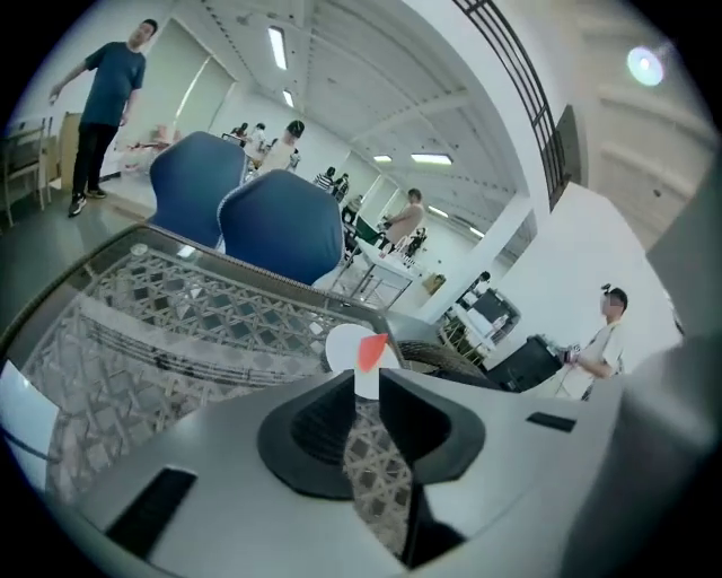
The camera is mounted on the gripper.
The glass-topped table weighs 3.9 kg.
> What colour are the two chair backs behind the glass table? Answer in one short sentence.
The chair backs are dark blue.
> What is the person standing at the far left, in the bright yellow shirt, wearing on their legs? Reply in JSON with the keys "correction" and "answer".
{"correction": "The person's shirt is dark blue, not bright yellow.", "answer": "black trousers"}
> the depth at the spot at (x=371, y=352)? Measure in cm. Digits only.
27
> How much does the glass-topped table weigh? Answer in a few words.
3.9 kg
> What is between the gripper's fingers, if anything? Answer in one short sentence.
A small white object with a red-orange piece on it is at the tips of the gripper's fingers.
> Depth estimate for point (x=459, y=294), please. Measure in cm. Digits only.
228
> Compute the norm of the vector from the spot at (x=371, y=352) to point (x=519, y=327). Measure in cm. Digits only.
274
